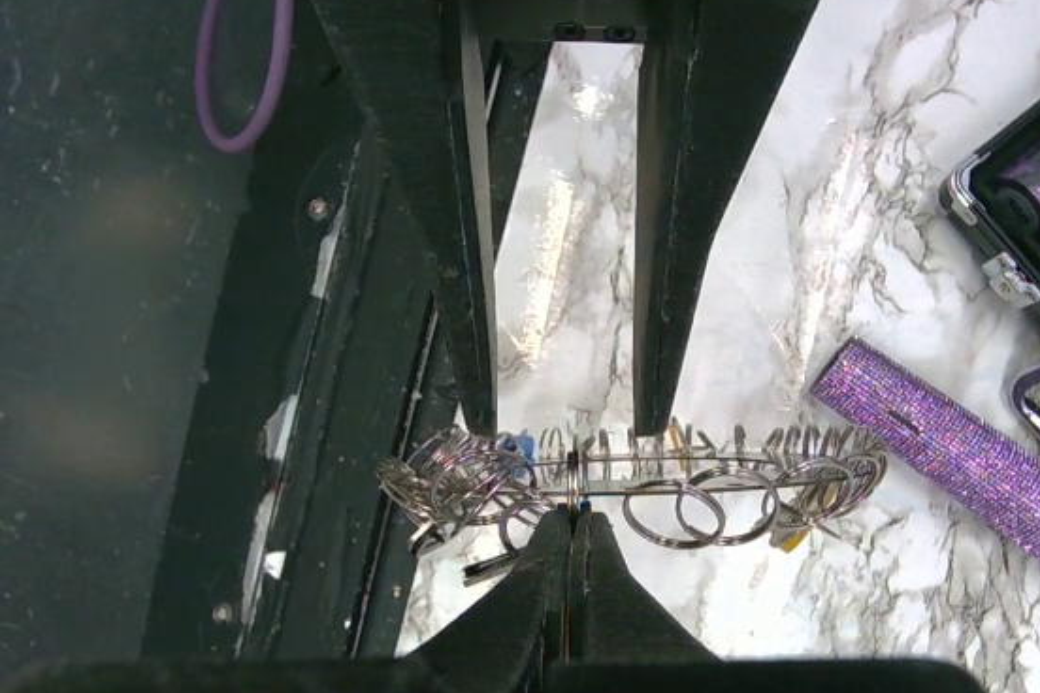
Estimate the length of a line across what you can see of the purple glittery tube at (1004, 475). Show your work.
Actual size ~ 3.8 cm
Edges: (978, 516), (1023, 449)
Apparent size = sqrt((1023 - 978)**2 + (516 - 449)**2) = 81 px
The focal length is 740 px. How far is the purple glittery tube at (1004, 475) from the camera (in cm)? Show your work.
Depth = focal length * actual size / apparent size = 740 * 3.8 / 81 = 34.7 cm
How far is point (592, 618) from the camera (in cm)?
9.1
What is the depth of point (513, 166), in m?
0.410
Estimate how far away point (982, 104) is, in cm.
38.0
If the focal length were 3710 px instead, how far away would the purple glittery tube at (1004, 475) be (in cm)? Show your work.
Depth = focal length * actual size / apparent size = 3710 * 3.8 / 81 = 174.0 cm
